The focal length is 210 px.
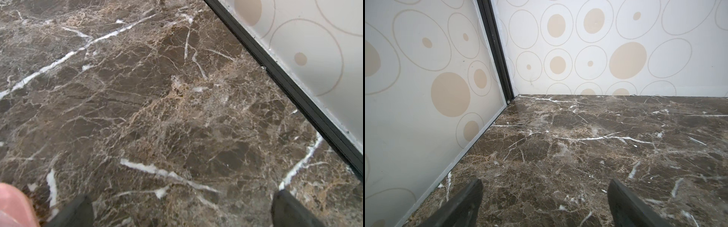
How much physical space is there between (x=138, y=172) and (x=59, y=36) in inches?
6.78

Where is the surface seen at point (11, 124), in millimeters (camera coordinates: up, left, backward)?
(-7, 150, -191)

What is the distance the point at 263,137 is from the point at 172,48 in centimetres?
13.2

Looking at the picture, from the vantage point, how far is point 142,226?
17.1cm

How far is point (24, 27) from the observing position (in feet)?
0.768

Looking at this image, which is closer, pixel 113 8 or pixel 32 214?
pixel 32 214

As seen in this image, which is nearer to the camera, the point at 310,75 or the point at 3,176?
the point at 3,176

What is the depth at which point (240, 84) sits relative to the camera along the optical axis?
0.756 feet

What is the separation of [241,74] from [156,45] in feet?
0.337

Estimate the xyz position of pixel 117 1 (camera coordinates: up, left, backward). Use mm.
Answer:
(140, 86, -265)

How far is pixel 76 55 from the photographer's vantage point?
0.225 metres

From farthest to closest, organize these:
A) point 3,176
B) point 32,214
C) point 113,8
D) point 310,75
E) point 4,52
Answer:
point 310,75
point 113,8
point 4,52
point 3,176
point 32,214

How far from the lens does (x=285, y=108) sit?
22.3 centimetres

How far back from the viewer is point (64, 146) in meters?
0.188

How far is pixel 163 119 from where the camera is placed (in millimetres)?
206

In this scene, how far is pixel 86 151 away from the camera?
188 millimetres

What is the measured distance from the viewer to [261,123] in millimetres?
214

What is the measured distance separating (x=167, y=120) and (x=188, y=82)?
0.047 m

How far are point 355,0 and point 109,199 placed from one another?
28.7 centimetres

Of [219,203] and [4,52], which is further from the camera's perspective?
[4,52]

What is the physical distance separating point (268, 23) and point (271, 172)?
0.206 m

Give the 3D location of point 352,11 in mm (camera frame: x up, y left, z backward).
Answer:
(99, -177, -207)

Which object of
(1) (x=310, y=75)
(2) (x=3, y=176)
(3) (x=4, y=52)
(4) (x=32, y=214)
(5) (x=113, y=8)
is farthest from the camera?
(1) (x=310, y=75)
